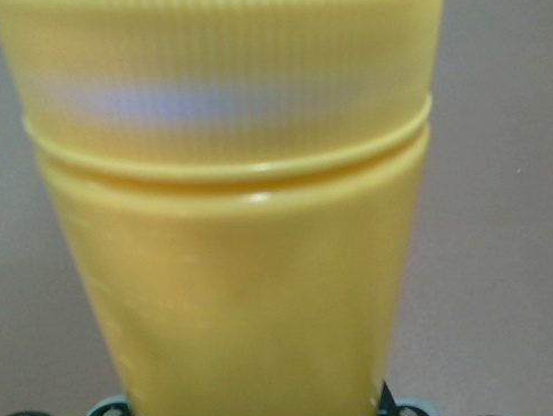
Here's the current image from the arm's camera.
Q: I want to know how far point 257,281 is from point 503,213. Report lengths in inches. Answer in a sentence.
A: The real-world distance between point 257,281 and point 503,213 is approximately 9.8 in.
Q: Tell me the depth offset from point 341,105 to point 503,213. Report lengths in inches. Answer in a sentence.
A: In this image, point 503,213 is behind point 341,105 by roughly 8.1 in.
Q: Give me the direct distance from point 240,360 to point 47,159. Report lengths in inches. Answer in a sentence.
A: The estimated distance from point 47,159 to point 240,360 is 1.9 in.
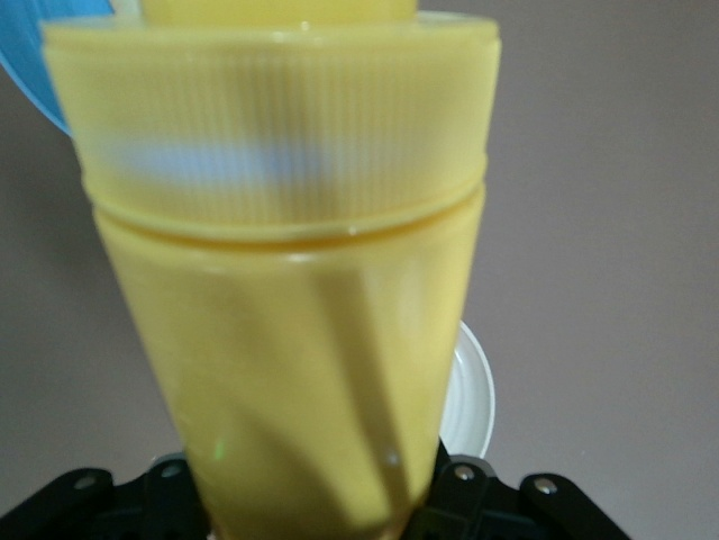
Q: I want to know how far point 107,434 is from point 657,414. Report lengths in inches. Answer in a sentence.
A: The real-world distance between point 107,434 and point 657,414 is approximately 16.7 in.
Q: Give me the direct distance from point 564,433 to point 165,353. Report lengths in inches. Answer in a sentence.
A: The estimated distance from point 165,353 to point 564,433 is 13.9 in.
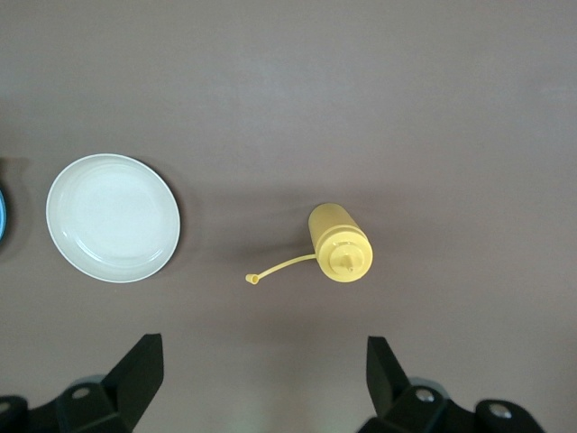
Q: I want to know how far point 176,287 is from point 412,379. Report lengths in inches. Answer in a sentence.
A: The real-world distance between point 176,287 and point 412,379 is approximately 16.8 in.
Q: Give me the direct distance from point 435,157 to point 535,167. Report lengths in inches. Answer in a sentence.
A: The estimated distance from point 535,167 to point 435,157 is 6.3 in.
